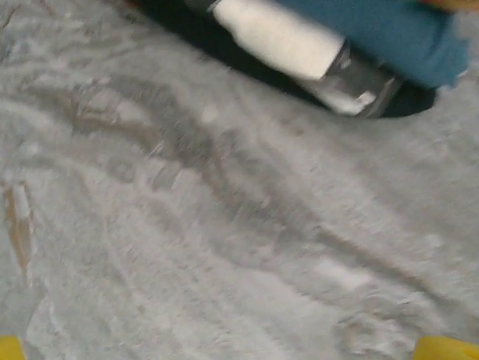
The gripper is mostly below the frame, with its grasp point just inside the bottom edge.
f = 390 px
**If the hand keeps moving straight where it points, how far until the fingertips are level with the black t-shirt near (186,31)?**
roughly 23.3 cm

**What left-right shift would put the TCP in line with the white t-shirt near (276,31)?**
right 3.7 cm

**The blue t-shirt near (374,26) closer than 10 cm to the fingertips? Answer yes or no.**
no

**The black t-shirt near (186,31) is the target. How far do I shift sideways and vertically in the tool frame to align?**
left 2.1 cm, up 7.1 cm

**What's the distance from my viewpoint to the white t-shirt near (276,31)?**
roughly 24.1 cm

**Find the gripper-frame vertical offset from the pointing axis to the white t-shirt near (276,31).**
up 7.1 cm

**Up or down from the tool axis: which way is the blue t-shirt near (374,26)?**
up

